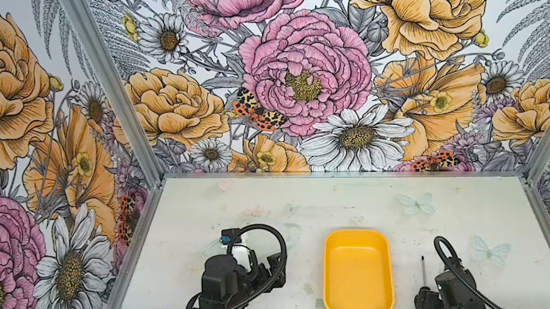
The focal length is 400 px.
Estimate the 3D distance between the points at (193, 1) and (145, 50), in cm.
18.2
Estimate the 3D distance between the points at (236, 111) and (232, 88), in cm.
7.1
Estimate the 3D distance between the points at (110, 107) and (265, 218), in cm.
49.5
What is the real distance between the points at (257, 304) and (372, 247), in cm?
32.8
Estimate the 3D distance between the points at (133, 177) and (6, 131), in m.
0.467
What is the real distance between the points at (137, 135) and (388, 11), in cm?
75.6
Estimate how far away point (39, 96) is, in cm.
77.3
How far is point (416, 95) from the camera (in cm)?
106.8
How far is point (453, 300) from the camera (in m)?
0.737
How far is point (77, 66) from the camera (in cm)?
89.7
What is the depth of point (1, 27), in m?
0.684
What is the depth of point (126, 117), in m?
1.075
